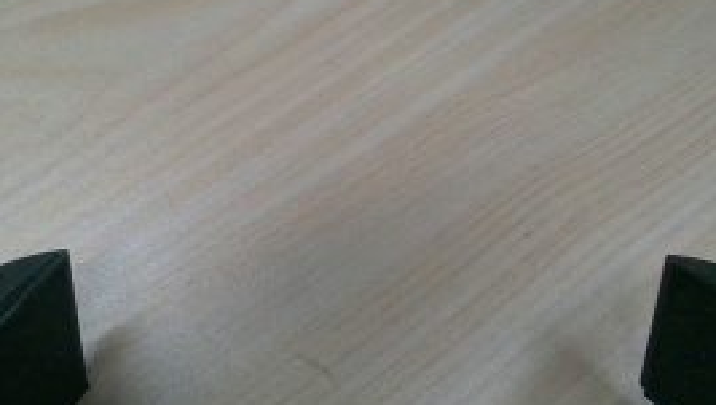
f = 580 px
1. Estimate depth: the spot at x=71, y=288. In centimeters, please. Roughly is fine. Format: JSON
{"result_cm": 9}
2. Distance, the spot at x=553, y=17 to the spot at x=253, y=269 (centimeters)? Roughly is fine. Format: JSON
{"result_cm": 14}
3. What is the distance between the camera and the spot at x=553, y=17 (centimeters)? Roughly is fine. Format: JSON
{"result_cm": 21}
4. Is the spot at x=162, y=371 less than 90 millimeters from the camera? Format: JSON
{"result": false}
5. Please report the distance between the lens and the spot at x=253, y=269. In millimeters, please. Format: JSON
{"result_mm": 147}
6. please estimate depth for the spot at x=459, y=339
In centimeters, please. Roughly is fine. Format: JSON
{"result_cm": 14}
